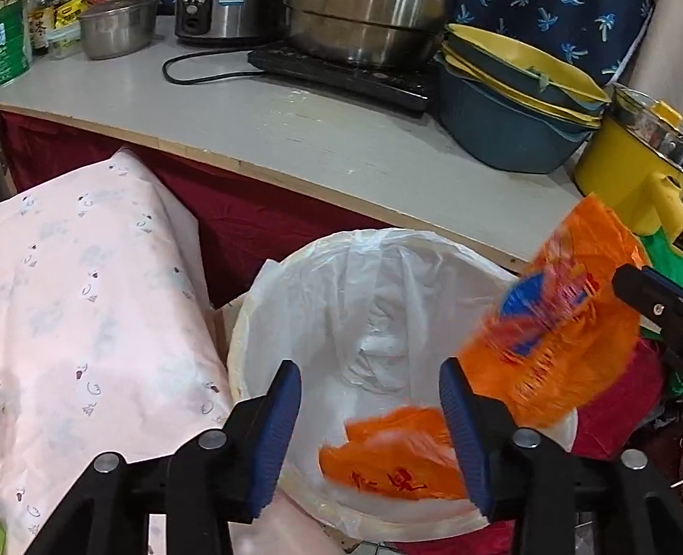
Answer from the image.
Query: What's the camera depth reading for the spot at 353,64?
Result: 47.3 cm.
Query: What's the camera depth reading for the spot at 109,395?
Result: 20.8 cm.
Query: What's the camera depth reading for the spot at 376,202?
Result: 33.5 cm.
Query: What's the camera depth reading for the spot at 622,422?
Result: 54.4 cm.
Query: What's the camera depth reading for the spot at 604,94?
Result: 36.2 cm.
